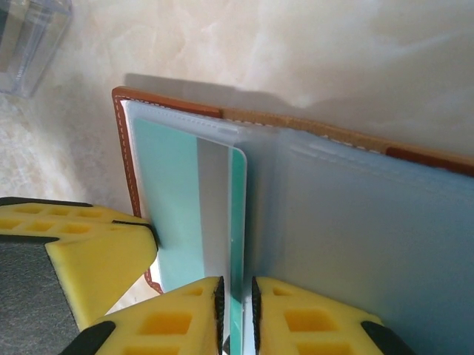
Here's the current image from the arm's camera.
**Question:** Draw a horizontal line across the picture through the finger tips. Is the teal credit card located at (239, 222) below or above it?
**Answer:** Above.

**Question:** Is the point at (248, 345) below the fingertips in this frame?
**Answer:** Yes.

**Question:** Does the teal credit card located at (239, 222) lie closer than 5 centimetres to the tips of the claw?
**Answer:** Yes.

